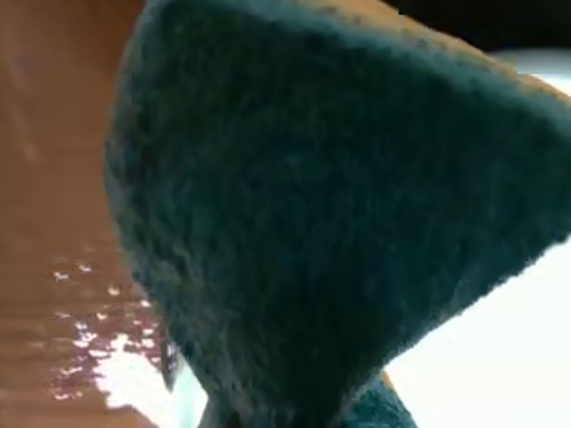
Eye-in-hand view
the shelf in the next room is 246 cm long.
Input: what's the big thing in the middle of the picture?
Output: it's a dark teal, fuzzy-looking piece of soft material with an orange-tan edge along the top.
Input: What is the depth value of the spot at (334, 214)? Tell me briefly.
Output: 7.5 centimeters, roughly.
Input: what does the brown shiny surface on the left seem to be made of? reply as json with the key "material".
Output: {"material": "wood"}
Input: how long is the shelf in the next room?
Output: the shelf in the next room is 246 cm long.
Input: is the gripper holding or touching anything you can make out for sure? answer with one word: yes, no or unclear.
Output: unclear
